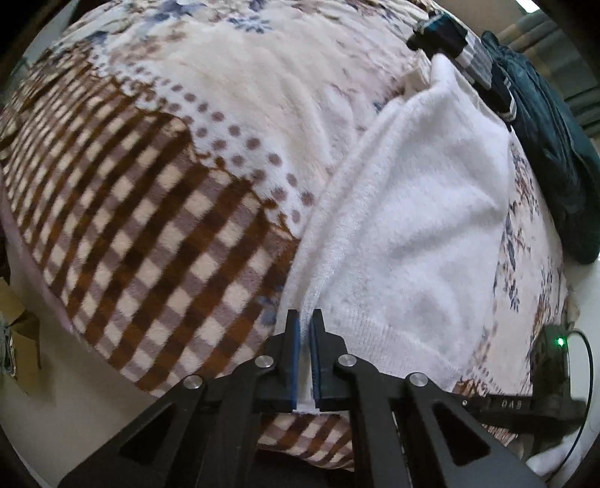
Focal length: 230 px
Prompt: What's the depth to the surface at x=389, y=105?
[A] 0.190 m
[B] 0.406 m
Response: [A] 0.190 m

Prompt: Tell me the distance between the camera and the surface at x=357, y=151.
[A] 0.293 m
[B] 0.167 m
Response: [B] 0.167 m

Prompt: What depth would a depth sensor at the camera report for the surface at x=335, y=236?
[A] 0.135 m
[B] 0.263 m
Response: [A] 0.135 m

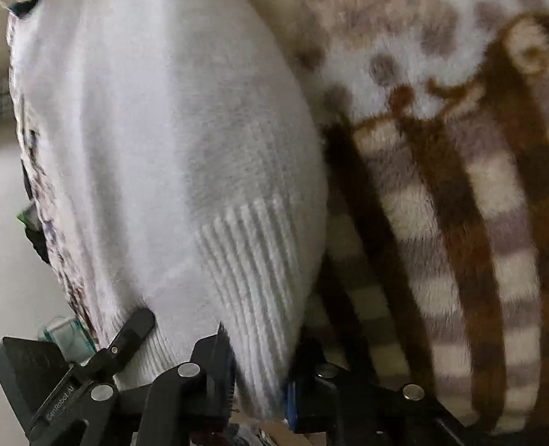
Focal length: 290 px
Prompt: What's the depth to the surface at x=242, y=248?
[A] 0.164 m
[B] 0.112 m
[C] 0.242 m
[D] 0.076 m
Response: [D] 0.076 m

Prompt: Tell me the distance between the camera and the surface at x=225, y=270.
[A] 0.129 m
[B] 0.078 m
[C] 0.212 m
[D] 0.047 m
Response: [B] 0.078 m

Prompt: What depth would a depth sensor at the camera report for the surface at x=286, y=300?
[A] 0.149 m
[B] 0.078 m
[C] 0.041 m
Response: [B] 0.078 m

